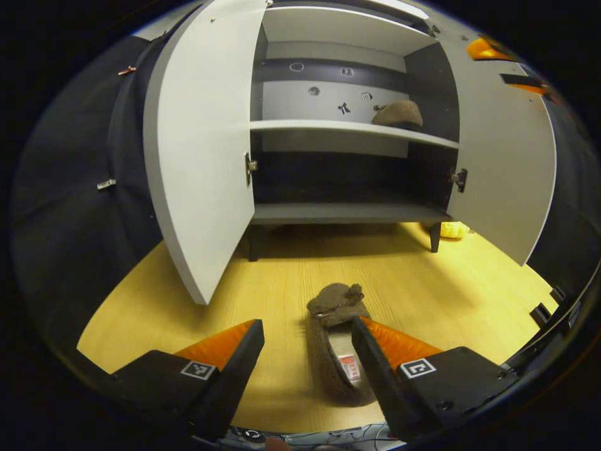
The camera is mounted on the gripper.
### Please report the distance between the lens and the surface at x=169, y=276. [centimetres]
37.8 cm

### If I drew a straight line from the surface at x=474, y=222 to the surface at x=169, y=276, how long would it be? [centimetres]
68.9 cm

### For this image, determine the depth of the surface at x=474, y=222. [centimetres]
30.5 cm

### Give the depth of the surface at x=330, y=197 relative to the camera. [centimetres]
49.0 cm

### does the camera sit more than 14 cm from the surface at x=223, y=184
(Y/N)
Y

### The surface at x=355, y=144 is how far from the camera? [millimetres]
587 mm

